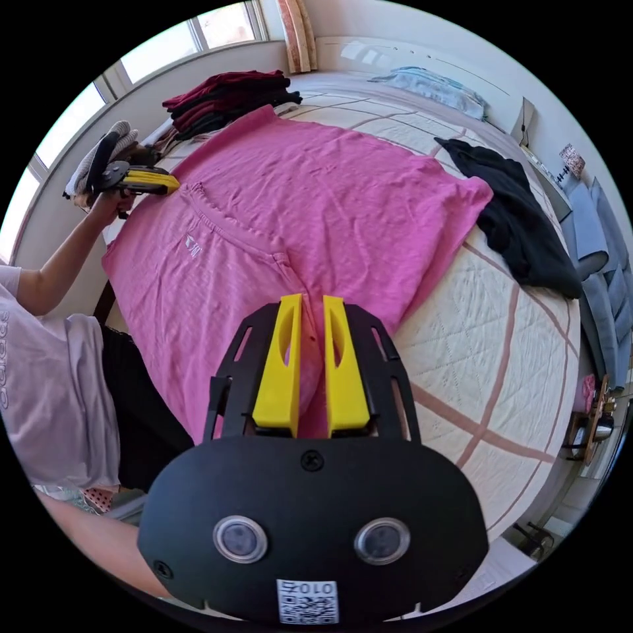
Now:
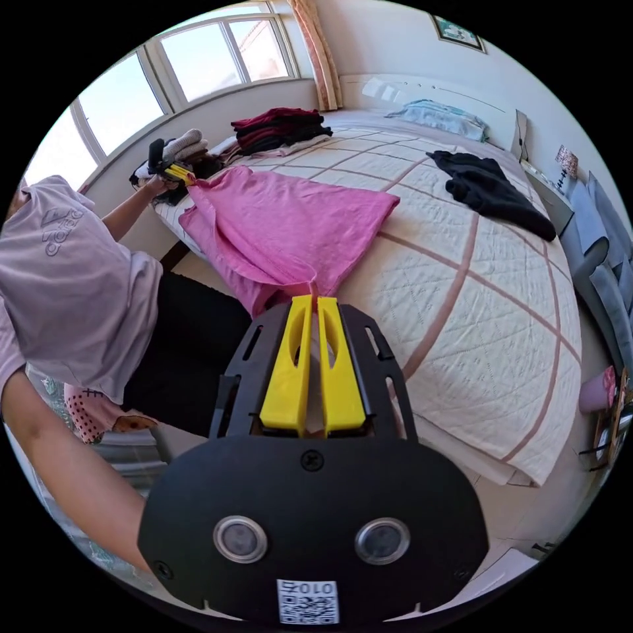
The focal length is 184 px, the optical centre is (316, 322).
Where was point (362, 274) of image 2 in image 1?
hidden
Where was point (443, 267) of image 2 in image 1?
[457, 433]
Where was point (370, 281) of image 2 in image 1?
hidden
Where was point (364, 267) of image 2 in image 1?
hidden
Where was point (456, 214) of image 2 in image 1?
[494, 292]
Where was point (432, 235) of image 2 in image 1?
[459, 365]
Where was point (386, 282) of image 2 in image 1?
hidden
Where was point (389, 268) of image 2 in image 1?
hidden
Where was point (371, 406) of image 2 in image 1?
on the gripper
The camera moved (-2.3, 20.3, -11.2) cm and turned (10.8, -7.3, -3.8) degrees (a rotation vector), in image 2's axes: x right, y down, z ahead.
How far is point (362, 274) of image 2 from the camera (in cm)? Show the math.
Match in image 1: hidden, so can't triangulate
Depth ~ 22.2 cm
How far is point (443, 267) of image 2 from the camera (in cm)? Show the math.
Match in image 1: (457, 433)
Lens distortion: too large to triangulate
Depth ~ 19.5 cm
